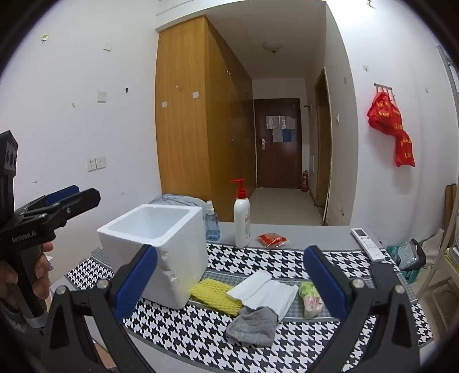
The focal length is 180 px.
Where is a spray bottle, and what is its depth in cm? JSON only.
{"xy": [241, 210], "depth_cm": 47.4}
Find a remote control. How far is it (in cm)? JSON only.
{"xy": [370, 248], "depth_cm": 37.6}
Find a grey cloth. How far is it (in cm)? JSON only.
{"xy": [254, 326], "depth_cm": 22.9}
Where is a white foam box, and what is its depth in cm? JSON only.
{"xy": [174, 229], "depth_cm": 29.0}
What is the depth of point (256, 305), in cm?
26.8
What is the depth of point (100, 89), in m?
0.894
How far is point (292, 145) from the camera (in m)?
3.612
